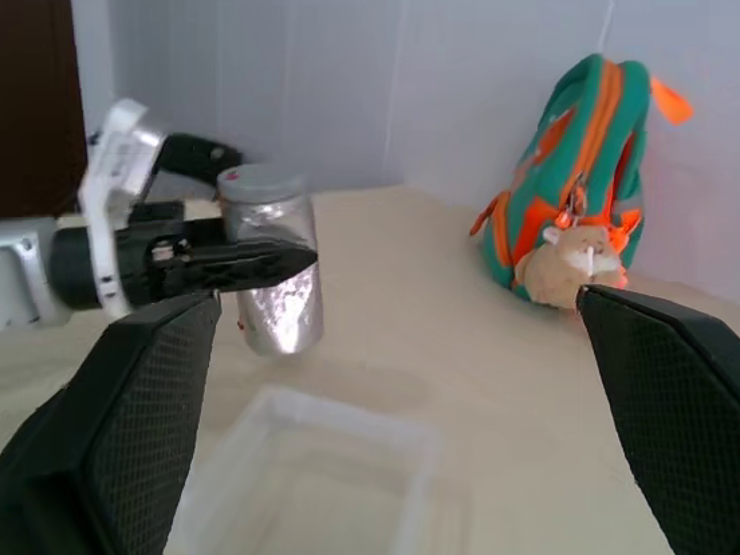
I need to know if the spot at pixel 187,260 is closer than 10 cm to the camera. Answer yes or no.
no

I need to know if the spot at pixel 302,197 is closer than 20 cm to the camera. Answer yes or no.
no

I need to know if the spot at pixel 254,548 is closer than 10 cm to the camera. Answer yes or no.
no

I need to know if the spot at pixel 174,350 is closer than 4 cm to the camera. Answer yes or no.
no

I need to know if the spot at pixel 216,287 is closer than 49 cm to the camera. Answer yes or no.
yes

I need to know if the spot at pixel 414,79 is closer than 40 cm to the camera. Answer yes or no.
no

